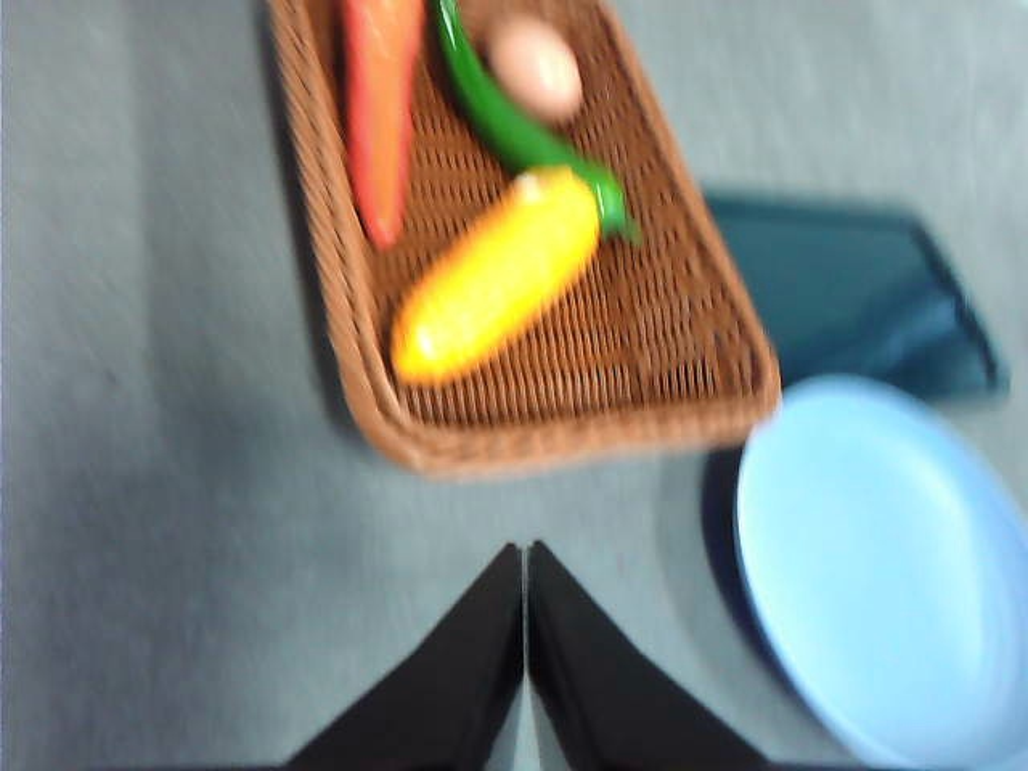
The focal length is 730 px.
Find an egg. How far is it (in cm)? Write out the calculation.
Location: (537, 66)
Endpoints: (507, 91), (568, 45)
Size in pixels = sqrt((568 - 507)^2 + (91 - 45)^2) = 76 px
Real size: about 4.4 cm
Distance = focal length * real size / size in pixels = 730 * 4.4 / 76 = 42.3 cm
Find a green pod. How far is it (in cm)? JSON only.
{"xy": [506, 122], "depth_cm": 38.5}
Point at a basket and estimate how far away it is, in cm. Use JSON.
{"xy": [530, 442], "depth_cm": 26.4}
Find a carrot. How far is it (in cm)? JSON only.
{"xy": [383, 97], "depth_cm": 33.9}
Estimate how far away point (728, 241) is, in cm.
46.3
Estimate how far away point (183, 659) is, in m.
0.25
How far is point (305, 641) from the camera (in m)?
0.27
